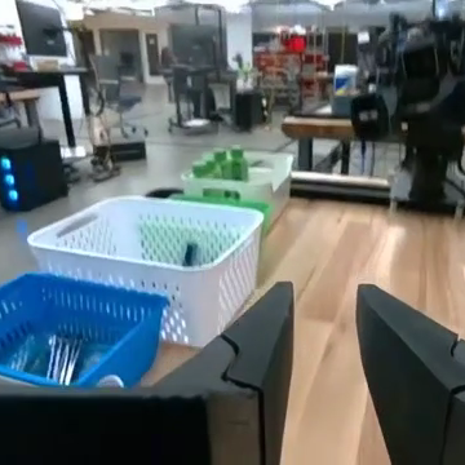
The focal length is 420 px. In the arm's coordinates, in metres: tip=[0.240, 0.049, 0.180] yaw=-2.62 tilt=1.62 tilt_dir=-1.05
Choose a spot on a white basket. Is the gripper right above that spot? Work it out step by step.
White basket: at (114, 246)
Going straight down, the gripper lands: below the image
Gap right in the image ≈ -0.214 m
Gap up in the image ≈ 0.377 m
Image right, in the arm's axes = (cos(yaw), sin(yaw)) = (cos(-2.62), sin(-2.62)) = (-0.867, -0.498)
Image up, in the arm's axes = (-sin(yaw), cos(yaw)) = (0.498, -0.867)
Move = gap right * image right + gap up * image up = -0.214 * (-0.867, -0.498) + 0.377 * (0.498, -0.867) = (0.373, -0.220) m
Goal = tip + move = (0.240, 0.049) + (0.373, -0.220) = (0.613, -0.171) m
Distance to move = sqrt(0.373^2 + (-0.220)^2) = 0.433 m
Lined up (within 0.02 m)? 0.433 >= 0.02, so no
